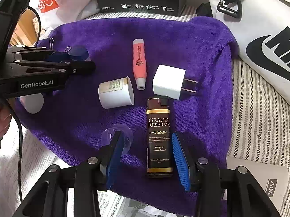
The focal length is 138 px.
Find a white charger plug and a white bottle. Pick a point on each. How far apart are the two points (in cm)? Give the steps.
White charger plug: at (168, 82), depth ≈ 12.9 cm
White bottle: at (115, 93), depth ≈ 12.8 cm
Gap across the image ≈ 5.2 cm
Depth gap = 12.9 - 12.8 = 0.1 cm
Total distance = sqrt(gap across the image^2 + depth gap^2) = sqrt(5.2^2 + 0.1^2) = 5.2 cm
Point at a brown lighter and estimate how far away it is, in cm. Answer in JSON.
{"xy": [158, 137], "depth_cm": 11.9}
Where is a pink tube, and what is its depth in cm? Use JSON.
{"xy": [140, 62], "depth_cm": 16.3}
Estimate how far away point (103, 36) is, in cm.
21.6
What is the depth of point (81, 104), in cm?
15.8
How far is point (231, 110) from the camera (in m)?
0.101
